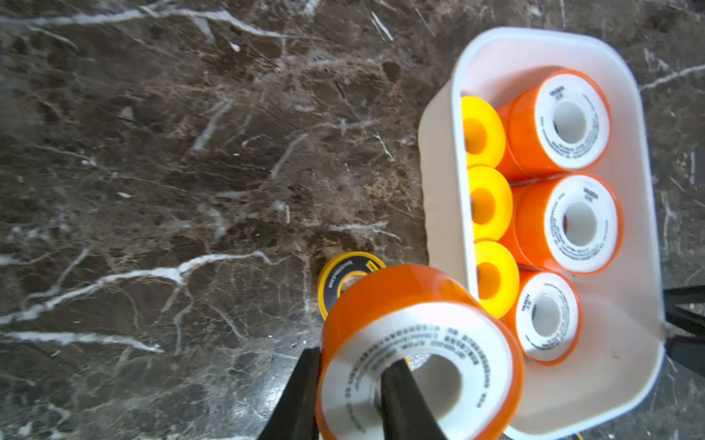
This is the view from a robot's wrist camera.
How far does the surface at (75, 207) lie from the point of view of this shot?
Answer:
0.153 m
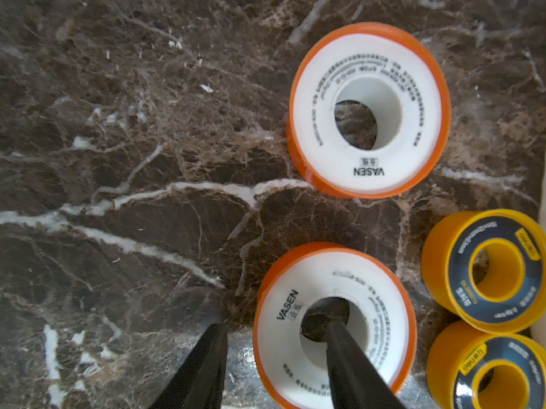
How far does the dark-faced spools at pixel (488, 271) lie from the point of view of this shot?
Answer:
0.125 m
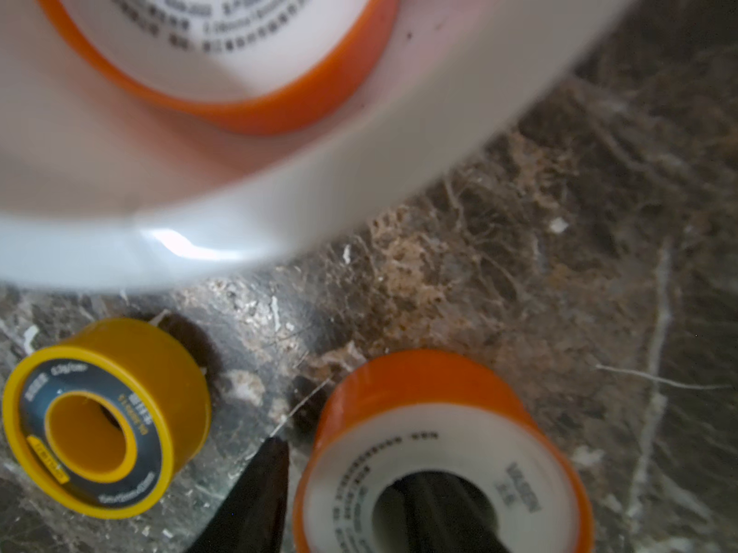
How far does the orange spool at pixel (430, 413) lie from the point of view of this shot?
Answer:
0.072 m
